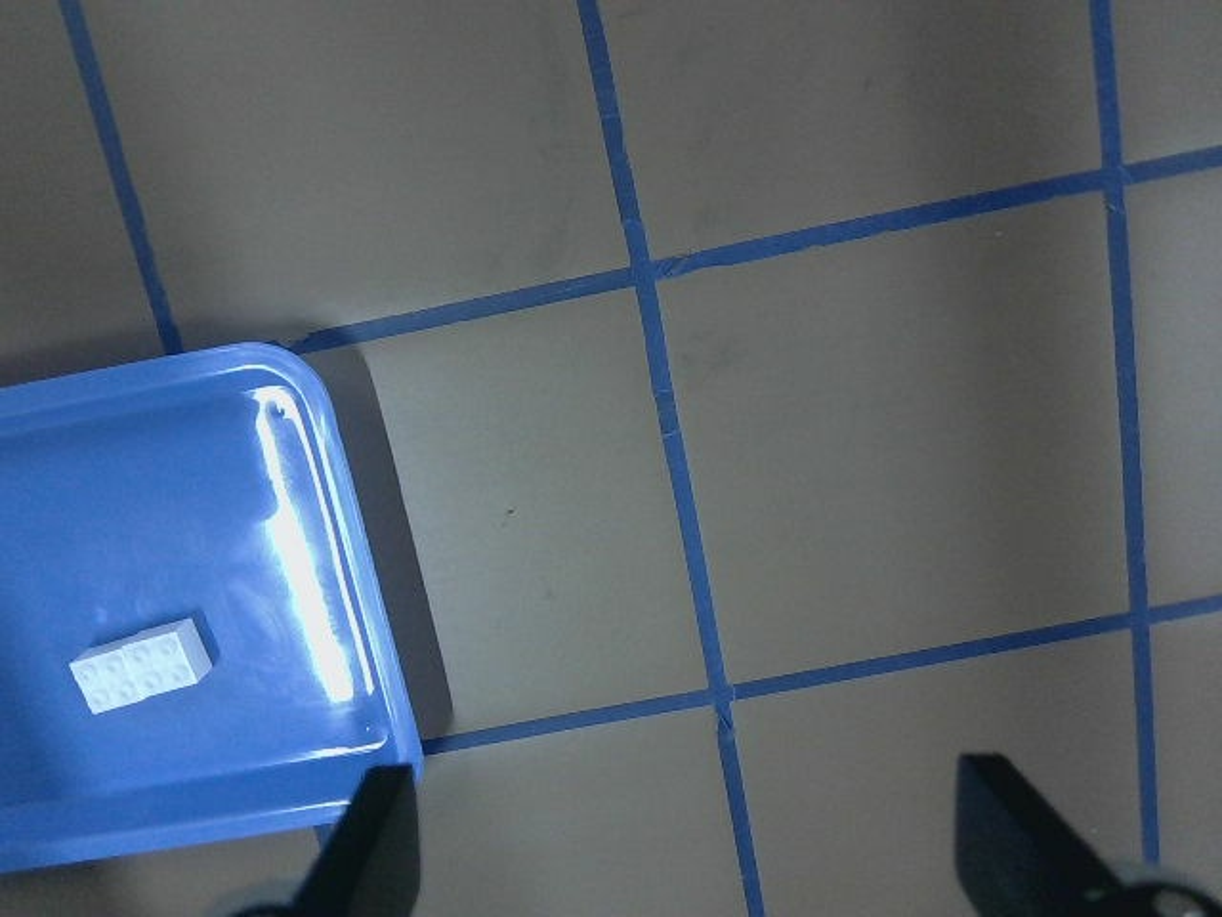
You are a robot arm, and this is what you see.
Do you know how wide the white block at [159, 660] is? 34 mm
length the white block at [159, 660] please 69 mm
